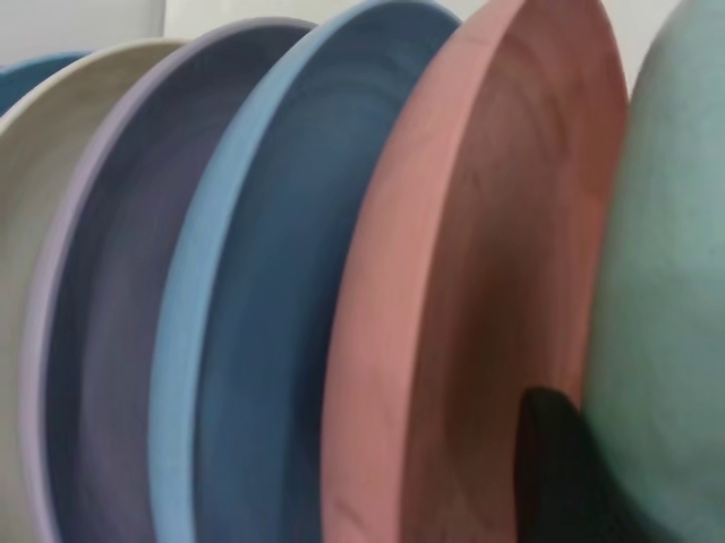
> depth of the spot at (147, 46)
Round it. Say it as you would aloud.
twenty centimetres
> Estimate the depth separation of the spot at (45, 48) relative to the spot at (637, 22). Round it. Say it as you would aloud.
thirteen centimetres
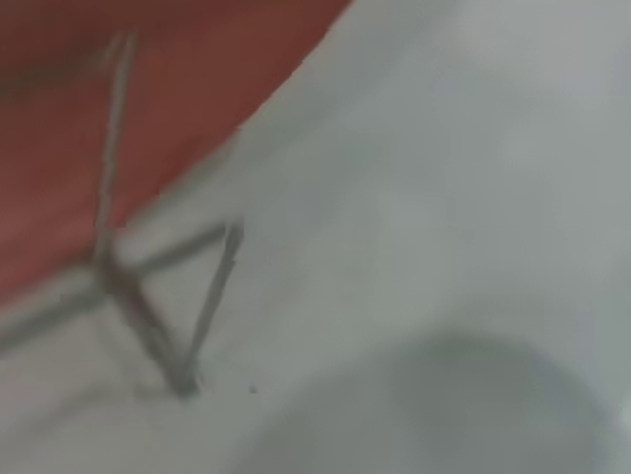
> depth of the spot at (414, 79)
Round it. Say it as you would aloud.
thirty-six centimetres
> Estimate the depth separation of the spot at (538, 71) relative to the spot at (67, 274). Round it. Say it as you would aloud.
seven centimetres
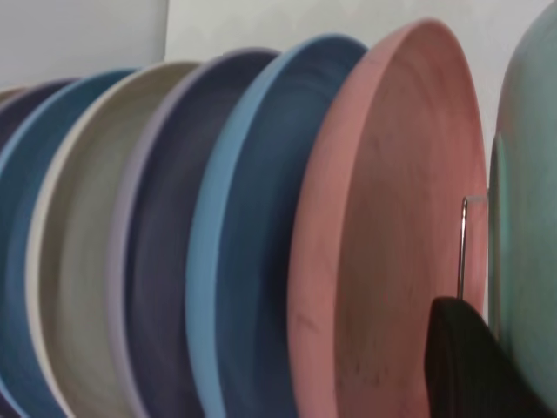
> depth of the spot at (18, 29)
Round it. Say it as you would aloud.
forty-three centimetres
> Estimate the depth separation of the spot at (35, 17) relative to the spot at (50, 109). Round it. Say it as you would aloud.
twenty centimetres
